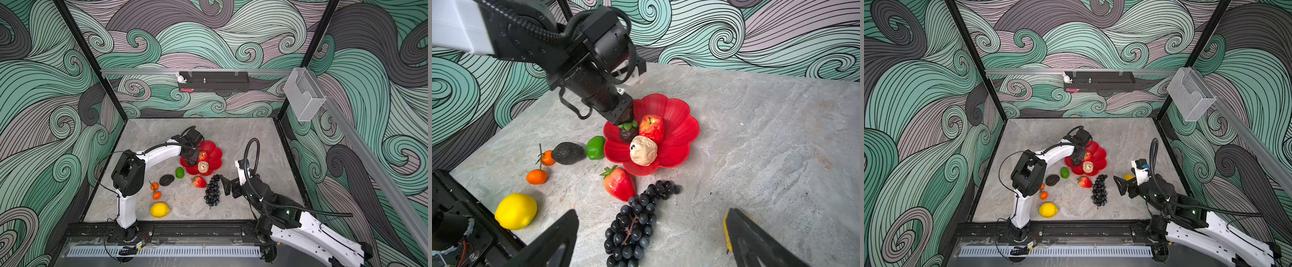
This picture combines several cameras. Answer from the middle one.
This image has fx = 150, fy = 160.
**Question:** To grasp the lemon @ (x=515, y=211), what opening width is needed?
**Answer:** roughly 0.074 metres

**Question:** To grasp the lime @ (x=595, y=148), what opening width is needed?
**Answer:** roughly 0.045 metres

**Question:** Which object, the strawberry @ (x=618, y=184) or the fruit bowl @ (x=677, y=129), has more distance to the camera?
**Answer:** the fruit bowl

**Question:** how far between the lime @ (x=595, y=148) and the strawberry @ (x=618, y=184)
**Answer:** roughly 0.121 metres

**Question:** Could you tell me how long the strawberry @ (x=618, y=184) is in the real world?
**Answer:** roughly 0.082 metres

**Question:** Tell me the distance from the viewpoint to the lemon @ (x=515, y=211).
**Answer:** roughly 0.314 metres

